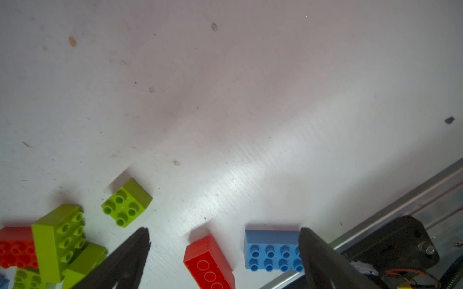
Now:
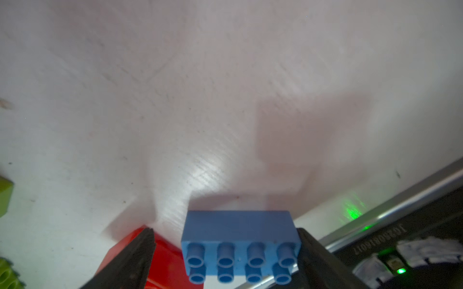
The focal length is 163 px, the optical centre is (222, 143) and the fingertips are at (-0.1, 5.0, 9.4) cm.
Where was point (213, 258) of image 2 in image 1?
[263, 253]
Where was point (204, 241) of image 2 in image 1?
[259, 243]
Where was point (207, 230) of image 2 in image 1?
[260, 238]
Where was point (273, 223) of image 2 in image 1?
[291, 236]
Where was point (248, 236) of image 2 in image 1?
[280, 242]
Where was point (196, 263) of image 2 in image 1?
[256, 255]
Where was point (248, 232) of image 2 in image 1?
[279, 240]
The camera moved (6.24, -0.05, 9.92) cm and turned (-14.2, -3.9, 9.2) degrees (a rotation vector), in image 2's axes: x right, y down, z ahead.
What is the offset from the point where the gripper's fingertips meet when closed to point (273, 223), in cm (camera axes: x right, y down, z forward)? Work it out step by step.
In image 1: (291, 236)
Lens distortion: small, but non-square pixels can throw off triangulation
Depth by eye ≈ 9.3 cm
Right of the camera ≈ 2.9 cm
Down from the camera ≈ 4.3 cm
Offset = (right, down, depth) − fingertips = (2.9, 4.3, 9.3) − (-0.1, 5.0, 9.4) = (3.0, -0.7, -0.1) cm
Between the fingers? maybe
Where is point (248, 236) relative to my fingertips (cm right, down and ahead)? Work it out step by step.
In image 1: (280, 242)
Lens distortion: small, but non-square pixels can throw off triangulation
Depth by eye ≈ 8.6 cm
Right of the camera ≈ 1.4 cm
Down from the camera ≈ 4.6 cm
Offset = (right, down, depth) − fingertips = (1.4, 4.6, 8.6) − (-0.1, 5.0, 9.4) = (1.5, -0.4, -0.8) cm
Between the fingers? yes
